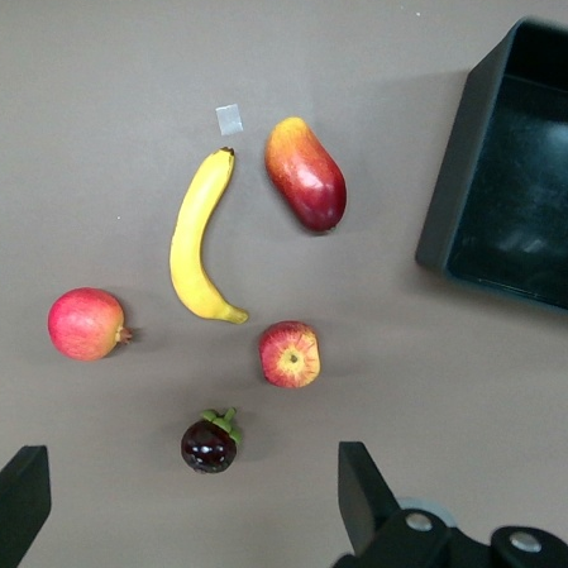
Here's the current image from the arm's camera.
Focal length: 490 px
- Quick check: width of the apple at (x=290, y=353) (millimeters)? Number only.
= 59
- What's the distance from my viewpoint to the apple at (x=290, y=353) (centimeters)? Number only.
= 50.0
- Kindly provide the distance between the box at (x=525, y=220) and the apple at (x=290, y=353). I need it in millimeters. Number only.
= 302
